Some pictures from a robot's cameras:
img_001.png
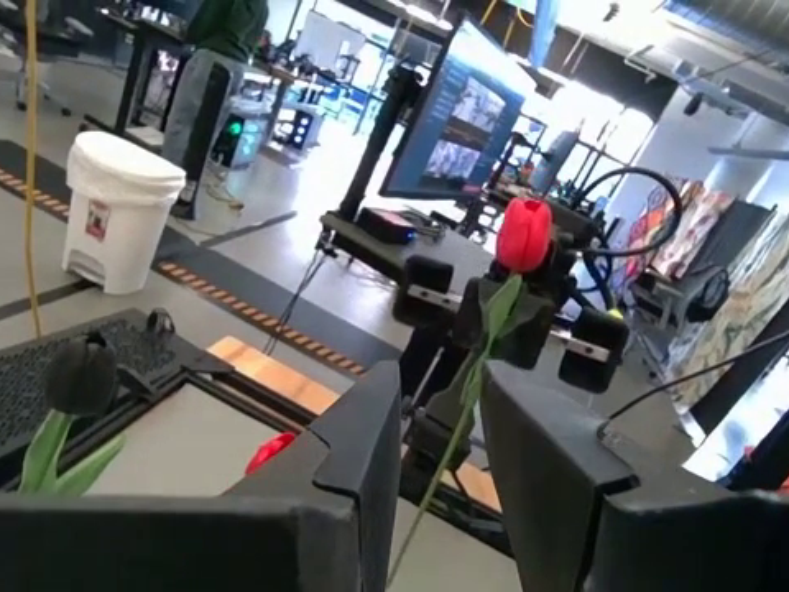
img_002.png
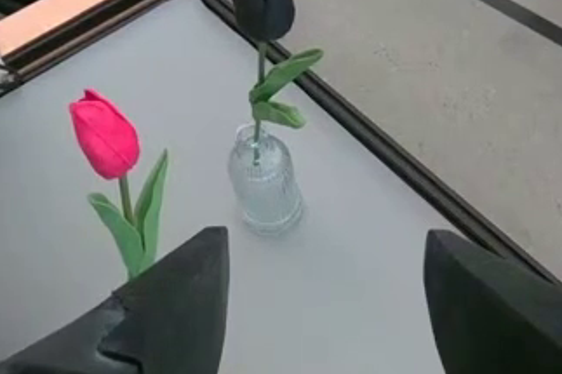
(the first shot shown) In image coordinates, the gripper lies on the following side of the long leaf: right.
